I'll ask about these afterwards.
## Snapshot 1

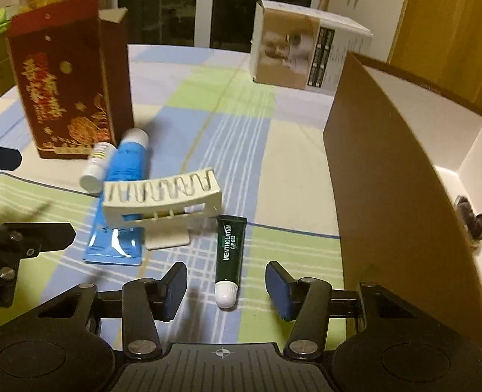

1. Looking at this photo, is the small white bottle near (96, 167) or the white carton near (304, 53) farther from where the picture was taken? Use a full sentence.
Of the small white bottle near (96, 167) and the white carton near (304, 53), the more distant from the viewpoint is the white carton.
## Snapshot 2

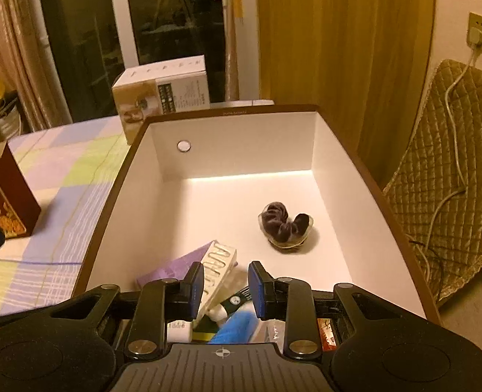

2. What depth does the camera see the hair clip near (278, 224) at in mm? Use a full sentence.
The hair clip near (278, 224) has a depth from the camera of 315 millimetres.
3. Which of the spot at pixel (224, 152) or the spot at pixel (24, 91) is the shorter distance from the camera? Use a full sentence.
Of the spot at pixel (224, 152) and the spot at pixel (24, 91), nearest the camera position is the spot at pixel (224, 152).
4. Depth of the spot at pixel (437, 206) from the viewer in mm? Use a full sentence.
The distance between the camera and the spot at pixel (437, 206) comes out to 567 millimetres.
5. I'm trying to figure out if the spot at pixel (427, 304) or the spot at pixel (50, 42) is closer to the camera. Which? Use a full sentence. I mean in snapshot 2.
In the depth comparison of the spot at pixel (427, 304) and the spot at pixel (50, 42), the closer one is the spot at pixel (427, 304).
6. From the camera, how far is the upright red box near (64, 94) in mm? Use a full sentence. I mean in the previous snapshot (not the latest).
The estimated depth of the upright red box near (64, 94) from the camera is 206 millimetres.
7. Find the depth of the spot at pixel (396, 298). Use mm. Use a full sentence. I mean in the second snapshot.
The spot at pixel (396, 298) appears at a camera distance of 189 millimetres.
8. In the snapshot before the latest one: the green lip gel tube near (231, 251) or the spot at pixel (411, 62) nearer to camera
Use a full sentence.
Comparing the green lip gel tube near (231, 251) with the spot at pixel (411, 62), the nearer to the camera is the green lip gel tube near (231, 251).
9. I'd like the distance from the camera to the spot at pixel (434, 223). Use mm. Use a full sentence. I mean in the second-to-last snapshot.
The estimated depth of the spot at pixel (434, 223) from the camera is 104 millimetres.
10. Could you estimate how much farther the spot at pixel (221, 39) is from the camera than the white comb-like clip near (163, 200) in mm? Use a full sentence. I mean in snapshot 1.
Along the viewing axis, the spot at pixel (221, 39) lies beyond the white comb-like clip near (163, 200) by 1363 millimetres.
